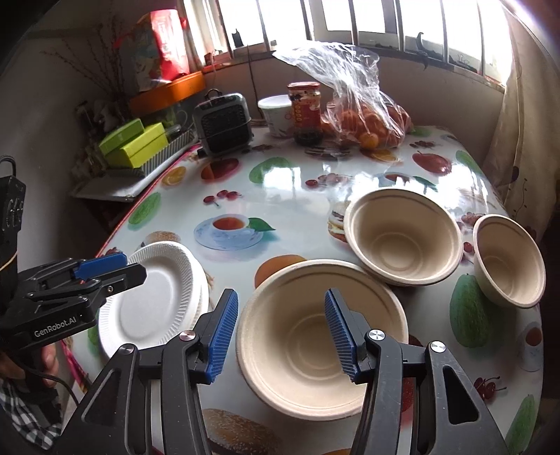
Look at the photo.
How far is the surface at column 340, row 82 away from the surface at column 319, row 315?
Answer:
45.2 cm
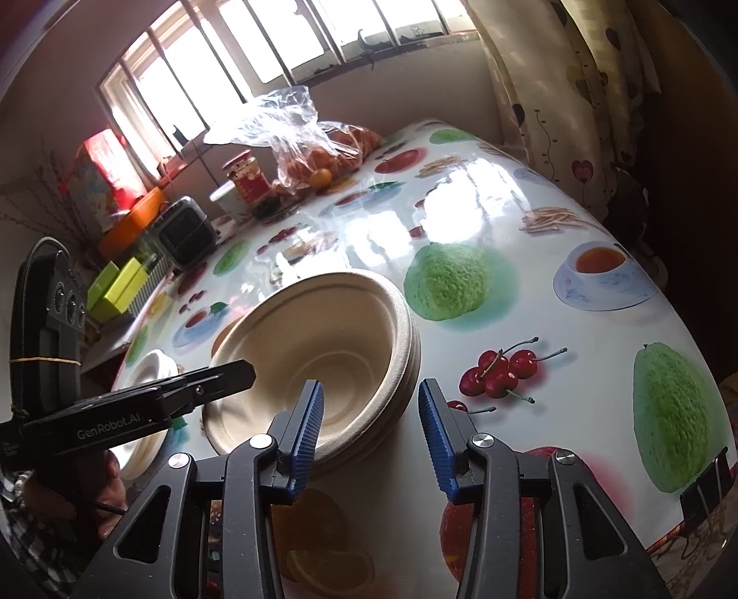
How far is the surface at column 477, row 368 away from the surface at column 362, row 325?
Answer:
7.6 cm
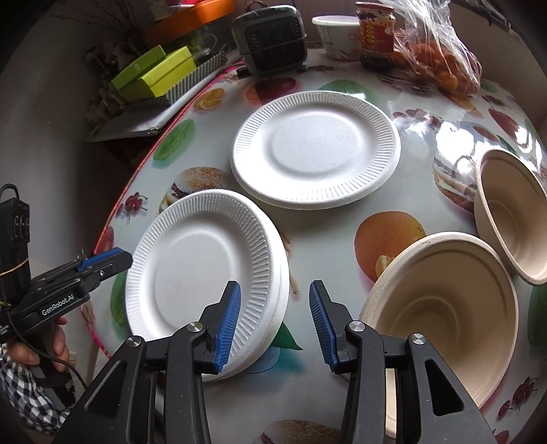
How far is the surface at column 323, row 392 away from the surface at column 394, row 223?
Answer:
14.4 cm
